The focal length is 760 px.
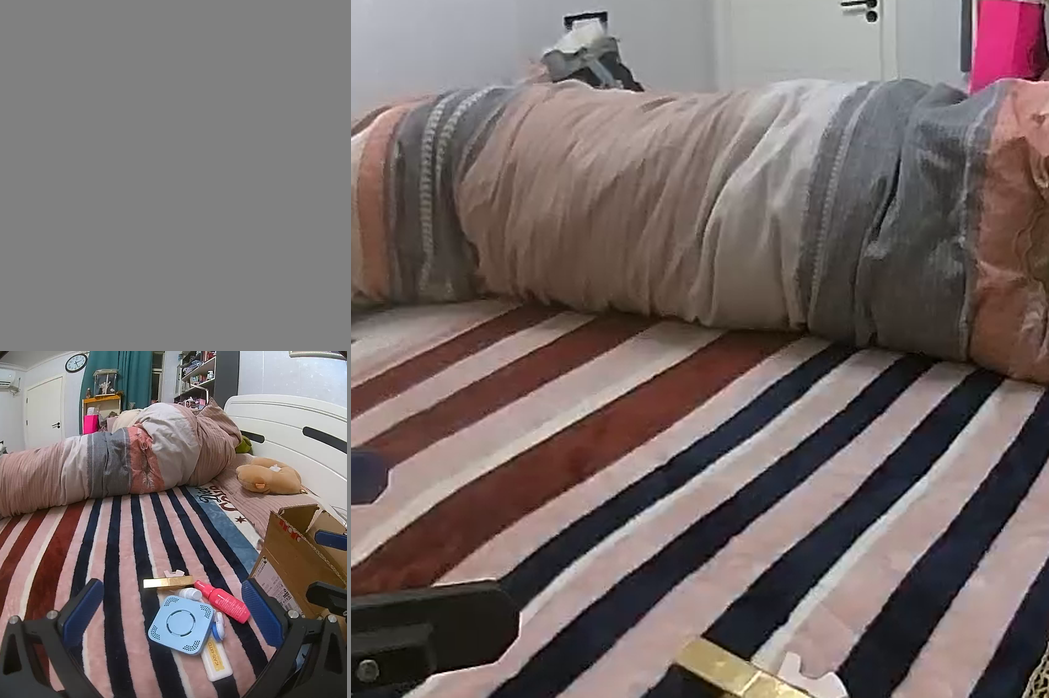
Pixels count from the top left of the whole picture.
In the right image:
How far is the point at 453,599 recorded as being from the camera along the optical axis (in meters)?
0.146

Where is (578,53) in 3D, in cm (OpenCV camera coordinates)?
(-45.3, -105.8, 253.3)

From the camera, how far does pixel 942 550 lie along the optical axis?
414mm

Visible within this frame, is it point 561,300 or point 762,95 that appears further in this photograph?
point 561,300

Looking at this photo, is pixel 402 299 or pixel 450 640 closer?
pixel 450 640

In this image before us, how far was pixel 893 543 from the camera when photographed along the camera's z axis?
428mm

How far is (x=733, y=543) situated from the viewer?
443 millimetres

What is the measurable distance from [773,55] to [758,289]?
120.57 inches

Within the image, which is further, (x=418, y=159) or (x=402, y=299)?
(x=402, y=299)

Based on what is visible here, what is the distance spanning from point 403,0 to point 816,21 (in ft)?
5.923

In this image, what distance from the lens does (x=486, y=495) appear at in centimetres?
52.1

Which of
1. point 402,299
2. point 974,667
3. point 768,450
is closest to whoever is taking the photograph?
point 974,667

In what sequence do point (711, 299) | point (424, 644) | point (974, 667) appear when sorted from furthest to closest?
point (711, 299)
point (974, 667)
point (424, 644)

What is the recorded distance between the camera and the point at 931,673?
12.88 inches

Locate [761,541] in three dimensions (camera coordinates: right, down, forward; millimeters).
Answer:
(36, 115, 444)

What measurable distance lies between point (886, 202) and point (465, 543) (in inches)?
16.68

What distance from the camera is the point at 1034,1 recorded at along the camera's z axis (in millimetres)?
2316

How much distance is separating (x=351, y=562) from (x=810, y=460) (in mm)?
331

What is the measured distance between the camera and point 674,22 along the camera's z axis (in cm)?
333.3

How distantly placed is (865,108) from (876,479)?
1.187ft

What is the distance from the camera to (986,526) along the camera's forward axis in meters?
0.433

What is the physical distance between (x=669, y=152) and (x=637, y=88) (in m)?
2.181

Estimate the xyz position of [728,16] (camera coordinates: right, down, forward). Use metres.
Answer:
(0.083, -1.652, 3.492)
